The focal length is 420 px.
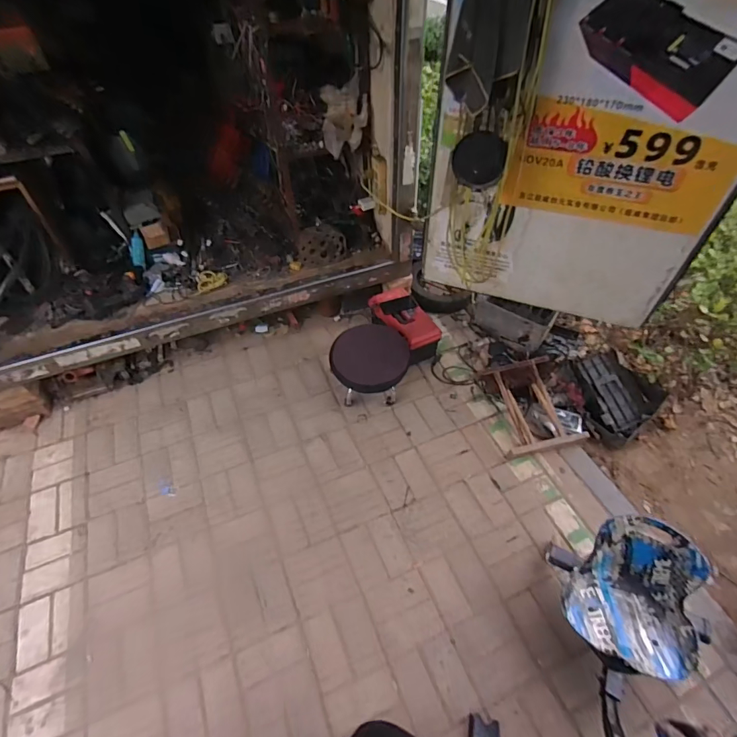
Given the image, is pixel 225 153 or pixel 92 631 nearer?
pixel 92 631

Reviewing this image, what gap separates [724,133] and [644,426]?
0.997 meters

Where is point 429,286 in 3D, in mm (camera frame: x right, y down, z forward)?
(311, -423, 2173)

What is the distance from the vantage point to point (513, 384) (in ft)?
5.570

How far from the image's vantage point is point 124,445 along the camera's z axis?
162.4 cm

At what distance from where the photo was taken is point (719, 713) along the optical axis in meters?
1.089

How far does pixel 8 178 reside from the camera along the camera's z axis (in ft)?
4.795

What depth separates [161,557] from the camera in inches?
54.15

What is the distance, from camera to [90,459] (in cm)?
159.0

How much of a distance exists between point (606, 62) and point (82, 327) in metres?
1.860

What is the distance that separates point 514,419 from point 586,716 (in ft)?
2.904

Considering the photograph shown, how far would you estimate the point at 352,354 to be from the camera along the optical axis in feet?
5.377

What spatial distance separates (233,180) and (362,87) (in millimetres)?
925

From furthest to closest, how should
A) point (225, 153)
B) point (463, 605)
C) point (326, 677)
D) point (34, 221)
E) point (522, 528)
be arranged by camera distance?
point (225, 153), point (34, 221), point (522, 528), point (463, 605), point (326, 677)

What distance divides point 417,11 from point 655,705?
2.030 meters

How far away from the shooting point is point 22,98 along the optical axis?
1.531m

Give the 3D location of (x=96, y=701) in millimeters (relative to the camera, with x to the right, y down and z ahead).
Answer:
(-730, 896, 1139)

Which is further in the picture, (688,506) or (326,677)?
(688,506)

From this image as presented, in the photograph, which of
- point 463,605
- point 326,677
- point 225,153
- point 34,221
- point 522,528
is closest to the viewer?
point 326,677

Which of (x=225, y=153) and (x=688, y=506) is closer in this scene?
(x=688, y=506)

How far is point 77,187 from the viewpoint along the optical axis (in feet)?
5.117

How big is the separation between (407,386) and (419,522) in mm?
546

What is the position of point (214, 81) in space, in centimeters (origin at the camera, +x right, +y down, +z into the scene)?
(-79.0, -147.4, 217.6)
